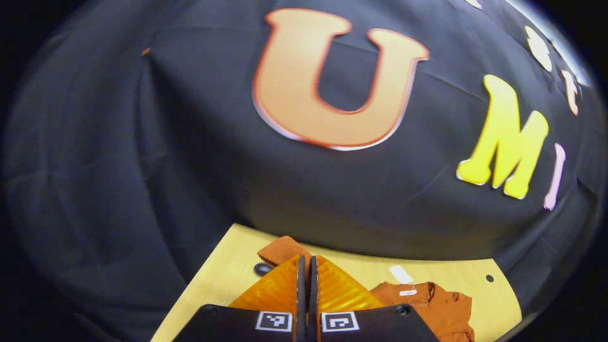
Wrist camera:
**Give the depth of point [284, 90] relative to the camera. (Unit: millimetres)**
329 mm

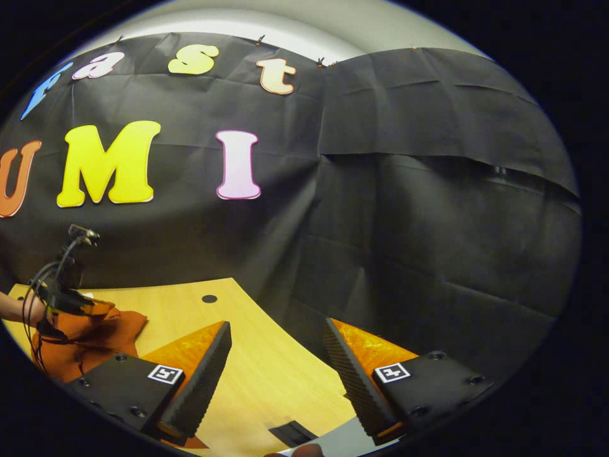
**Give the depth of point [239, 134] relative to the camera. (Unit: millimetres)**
662 mm

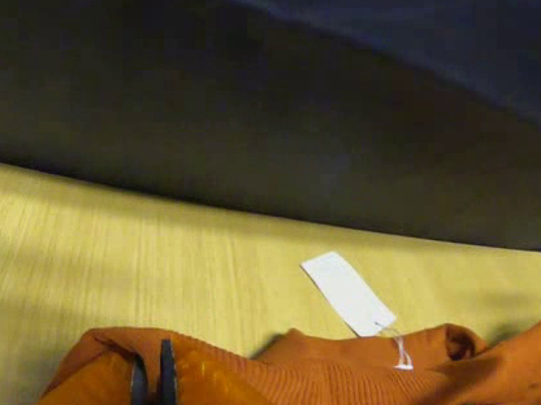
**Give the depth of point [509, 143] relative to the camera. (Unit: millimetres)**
288 mm

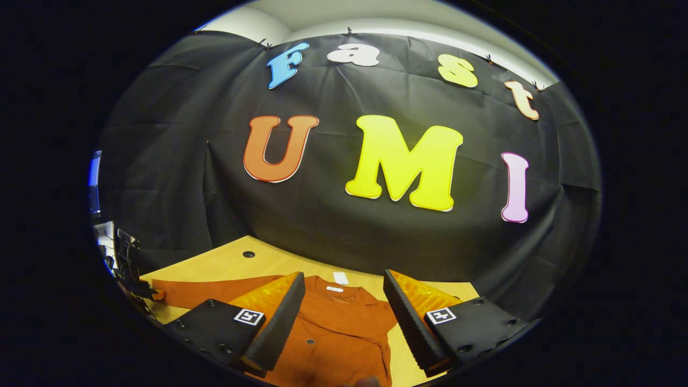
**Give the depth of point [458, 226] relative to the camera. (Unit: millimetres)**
491 mm

